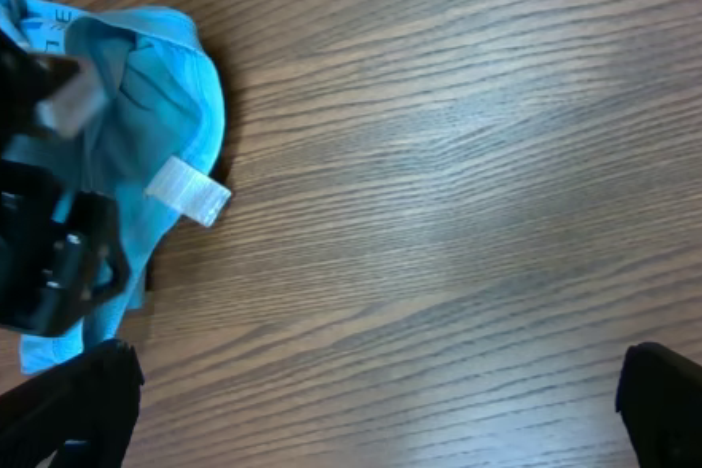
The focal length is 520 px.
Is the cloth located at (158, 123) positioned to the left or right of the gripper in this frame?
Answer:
left
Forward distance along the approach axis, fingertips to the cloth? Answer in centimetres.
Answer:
25.9 centimetres
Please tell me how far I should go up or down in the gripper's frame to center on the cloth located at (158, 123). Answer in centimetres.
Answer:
down: 3.9 centimetres
